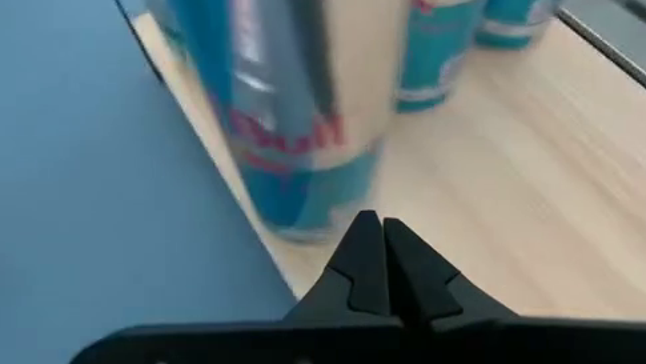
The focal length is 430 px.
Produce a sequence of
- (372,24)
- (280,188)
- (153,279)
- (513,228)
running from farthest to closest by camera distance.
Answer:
1. (153,279)
2. (513,228)
3. (280,188)
4. (372,24)

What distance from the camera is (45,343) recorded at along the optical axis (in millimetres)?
208

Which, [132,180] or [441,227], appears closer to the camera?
[441,227]

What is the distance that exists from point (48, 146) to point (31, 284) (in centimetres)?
8.3

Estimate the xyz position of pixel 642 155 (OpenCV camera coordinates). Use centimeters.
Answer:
(14.3, -1.2, 18.5)

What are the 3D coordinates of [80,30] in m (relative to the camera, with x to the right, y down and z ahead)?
(-0.165, -0.104, 0.294)

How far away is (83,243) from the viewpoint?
0.23m

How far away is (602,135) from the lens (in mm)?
190

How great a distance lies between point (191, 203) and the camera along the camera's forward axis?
9.29 inches

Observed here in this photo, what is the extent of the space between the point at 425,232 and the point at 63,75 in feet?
0.82

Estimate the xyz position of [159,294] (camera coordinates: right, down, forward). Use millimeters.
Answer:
(-80, 55, 216)

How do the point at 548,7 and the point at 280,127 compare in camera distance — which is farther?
the point at 548,7

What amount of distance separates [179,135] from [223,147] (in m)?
0.07

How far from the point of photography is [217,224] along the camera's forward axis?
0.757 ft

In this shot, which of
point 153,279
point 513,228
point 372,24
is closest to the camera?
point 372,24

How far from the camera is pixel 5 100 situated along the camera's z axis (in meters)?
0.27

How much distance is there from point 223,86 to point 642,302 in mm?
175

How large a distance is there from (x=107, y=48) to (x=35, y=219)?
119mm

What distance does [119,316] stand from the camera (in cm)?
21.2

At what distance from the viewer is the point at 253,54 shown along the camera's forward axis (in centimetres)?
8.0

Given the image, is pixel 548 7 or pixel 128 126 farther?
pixel 128 126

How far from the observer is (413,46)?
158 millimetres

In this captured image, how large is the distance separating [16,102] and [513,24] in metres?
0.29
